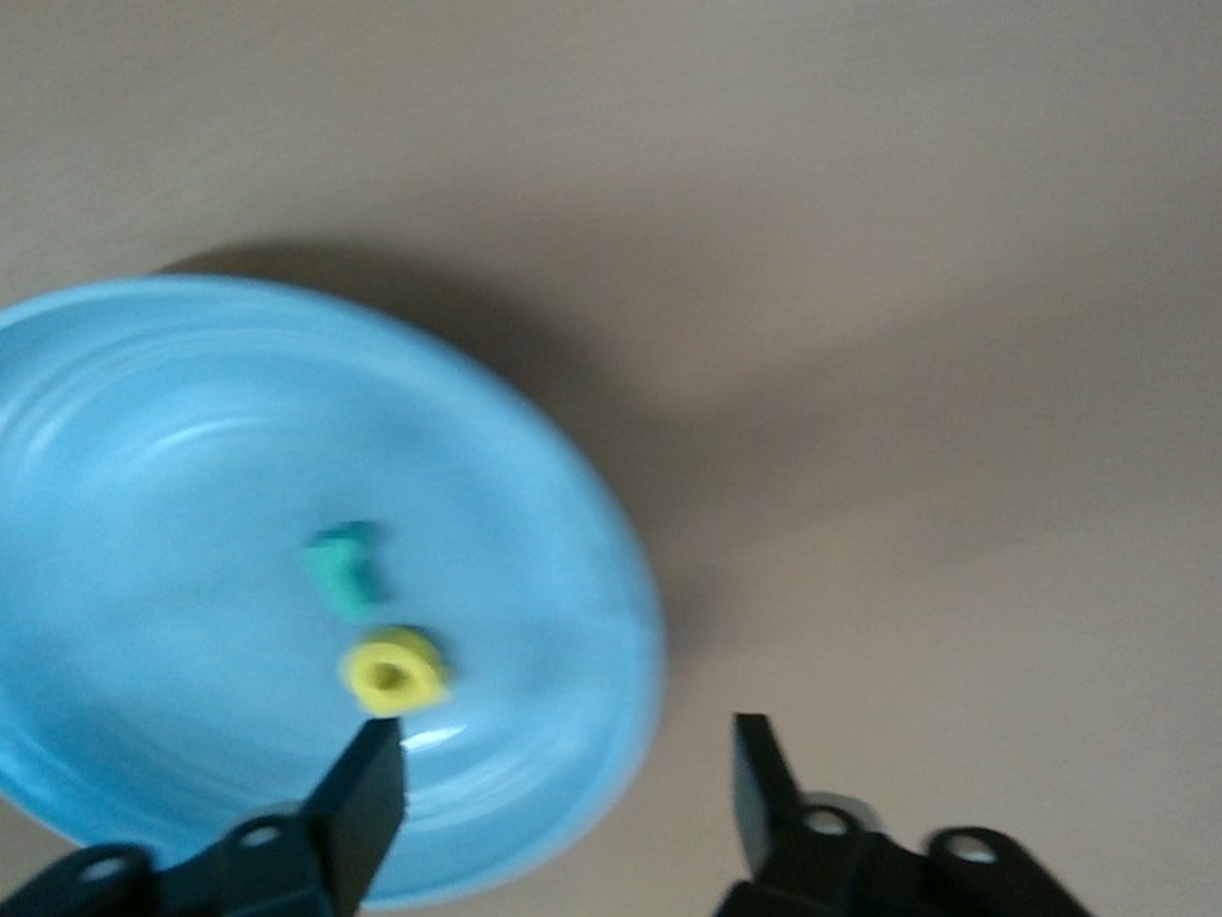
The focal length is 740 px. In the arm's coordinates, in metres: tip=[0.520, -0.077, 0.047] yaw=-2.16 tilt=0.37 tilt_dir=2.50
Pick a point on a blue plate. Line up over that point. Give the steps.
Blue plate: pixel (197, 421)
Spot straight below the gripper: (580, 632)
Offset right in the image ≈ -0.093 m
Offset up in the image ≈ 0.060 m
Image right, in the arm's axes = (cos(yaw), sin(yaw)) = (cos(-2.16), sin(-2.16)) = (-0.556, -0.831)
Image up, in the arm's axes = (-sin(yaw), cos(yaw)) = (0.831, -0.556)
Move = offset right * image right + offset up * image up = -0.093 * (-0.556, -0.831) + 0.060 * (0.831, -0.556) = (0.102, 0.044) m
New position = tip + move = (0.520, -0.077) + (0.102, 0.044) = (0.622, -0.033) m
Distance to move = sqrt(0.102^2 + 0.044^2) = 0.111 m
Already lined up (within 0.02 m)? 0.111 >= 0.02, so no
